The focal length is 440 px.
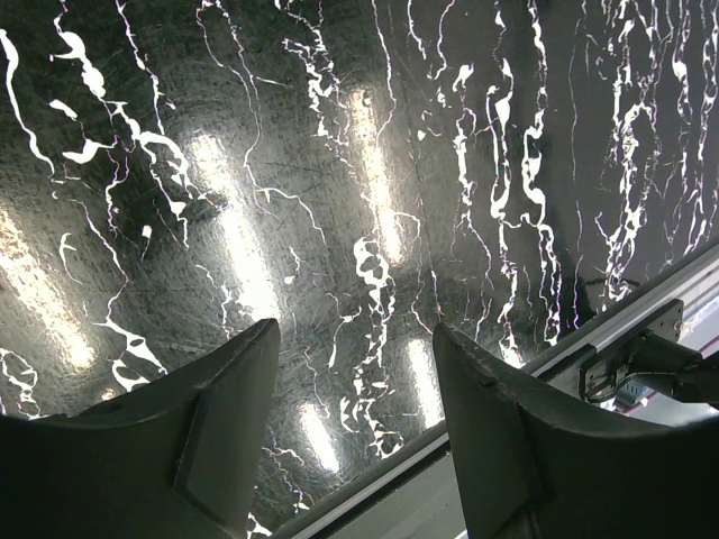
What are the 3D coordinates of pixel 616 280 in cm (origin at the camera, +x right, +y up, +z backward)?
(28.9, -0.7, -49.2)

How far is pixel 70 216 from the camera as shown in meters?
0.219

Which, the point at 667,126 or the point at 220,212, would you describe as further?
the point at 667,126

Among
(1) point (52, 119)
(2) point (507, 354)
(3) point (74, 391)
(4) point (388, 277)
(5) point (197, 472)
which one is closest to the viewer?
(5) point (197, 472)

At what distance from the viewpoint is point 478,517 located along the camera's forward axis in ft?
0.315

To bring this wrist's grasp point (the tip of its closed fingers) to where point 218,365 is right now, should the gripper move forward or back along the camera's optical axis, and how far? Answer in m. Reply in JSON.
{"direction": "back", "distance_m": 0.050}

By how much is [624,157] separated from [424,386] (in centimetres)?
30.3

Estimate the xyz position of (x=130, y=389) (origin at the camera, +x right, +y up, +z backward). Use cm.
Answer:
(-13.7, -6.9, -25.8)

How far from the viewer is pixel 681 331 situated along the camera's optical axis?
1.994 feet

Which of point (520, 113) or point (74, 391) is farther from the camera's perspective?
point (520, 113)

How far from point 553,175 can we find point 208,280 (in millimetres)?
306

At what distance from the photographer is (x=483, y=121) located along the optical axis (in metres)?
0.332

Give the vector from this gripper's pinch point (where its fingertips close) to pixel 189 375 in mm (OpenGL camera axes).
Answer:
(-35, -2, 56)

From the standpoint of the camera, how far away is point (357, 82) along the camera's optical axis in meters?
0.274

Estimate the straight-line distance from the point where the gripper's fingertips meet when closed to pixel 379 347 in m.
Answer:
0.200

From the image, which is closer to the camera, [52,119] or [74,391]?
[52,119]

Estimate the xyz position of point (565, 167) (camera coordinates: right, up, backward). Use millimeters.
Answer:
(185, 96, -393)

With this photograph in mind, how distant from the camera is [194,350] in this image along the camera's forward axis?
0.271 meters

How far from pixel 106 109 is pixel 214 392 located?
0.191m

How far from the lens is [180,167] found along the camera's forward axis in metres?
0.238

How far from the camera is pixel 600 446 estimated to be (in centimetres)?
4.7

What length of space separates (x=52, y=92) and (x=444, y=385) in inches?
8.57

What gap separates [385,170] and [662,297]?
1.510ft

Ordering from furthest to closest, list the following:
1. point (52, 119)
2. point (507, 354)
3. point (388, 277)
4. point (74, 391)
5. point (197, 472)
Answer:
point (507, 354) > point (388, 277) > point (74, 391) > point (52, 119) > point (197, 472)

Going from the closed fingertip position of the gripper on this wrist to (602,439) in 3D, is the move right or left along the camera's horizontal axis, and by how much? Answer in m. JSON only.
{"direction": "right", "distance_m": 0.028}

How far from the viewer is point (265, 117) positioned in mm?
252

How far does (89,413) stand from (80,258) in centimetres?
19.1
